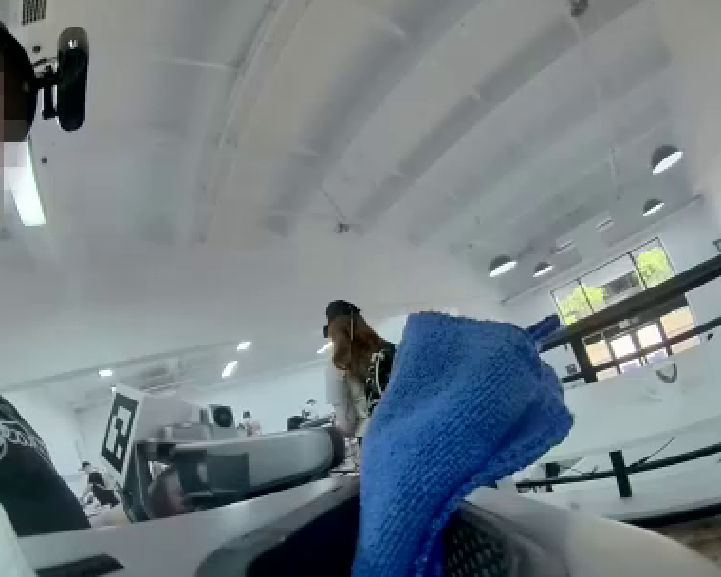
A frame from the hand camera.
| camera-to-point at (494,99) distance (m) | 3.30 |
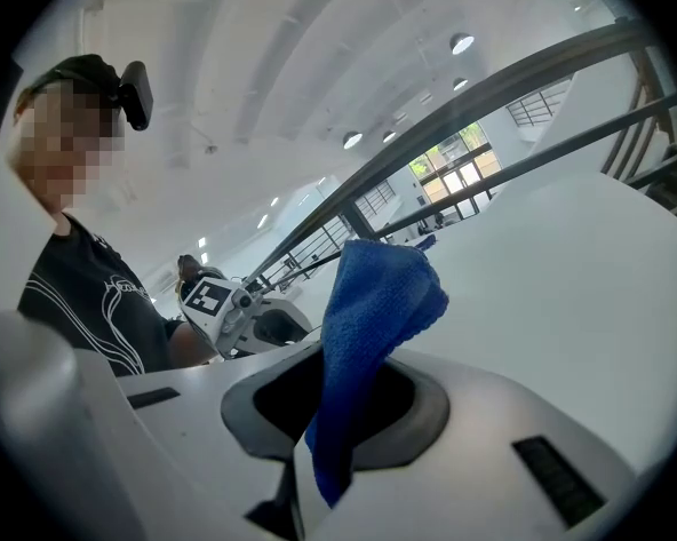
| camera-to-point at (252,136) distance (m) | 3.17 |
